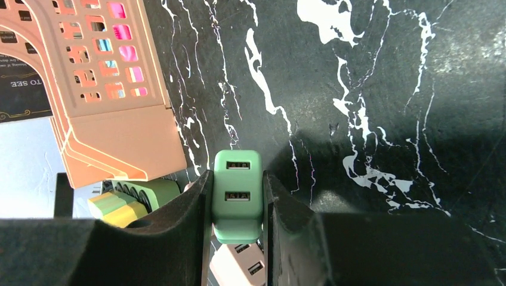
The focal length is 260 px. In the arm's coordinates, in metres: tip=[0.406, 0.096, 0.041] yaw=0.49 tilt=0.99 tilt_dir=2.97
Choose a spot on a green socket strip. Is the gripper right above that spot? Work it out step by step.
Green socket strip: pixel (237, 192)
Going straight down, the gripper lands at: (273, 164)
Gap right in the picture: about 0.015 m (as if seen from straight overhead; perspective puts the point's pixel left of the landing spot)
Gap up in the picture: about 0.000 m
Picture right, in the arm's axes = (cos(yaw), sin(yaw)) = (cos(0.49), sin(0.49)) = (0.882, 0.471)
Picture up, in the arm's axes = (-sin(yaw), cos(yaw)) = (-0.471, 0.882)
Move = gap right * picture right + gap up * picture up = 0.015 * (0.882, 0.471) + 0.000 * (-0.471, 0.882) = (0.013, 0.007) m
Goal = tip + move = (0.406, 0.096) + (0.013, 0.007) = (0.419, 0.103) m
Distance to move = sqrt(0.013^2 + 0.007^2) = 0.015 m
Lined up (within 0.02 m)? 0.015 < 0.02, so yes
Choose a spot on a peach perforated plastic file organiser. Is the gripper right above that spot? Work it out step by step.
Peach perforated plastic file organiser: pixel (81, 40)
Going straight down, the gripper lands at: (273, 164)
Gap right in the picture: about -0.169 m
Gap up in the picture: about 0.080 m
Picture right, in the arm's axes = (cos(yaw), sin(yaw)) = (cos(0.49), sin(0.49)) = (0.882, 0.471)
Picture up, in the arm's axes = (-sin(yaw), cos(yaw)) = (-0.471, 0.882)
Move = gap right * picture right + gap up * picture up = -0.169 * (0.882, 0.471) + 0.080 * (-0.471, 0.882) = (-0.187, -0.009) m
Goal = tip + move = (0.406, 0.096) + (-0.187, -0.009) = (0.219, 0.087) m
Distance to move = sqrt((-0.187)^2 + (-0.009)^2) = 0.187 m
Lined up (within 0.02 m)? 0.187 >= 0.02, so no
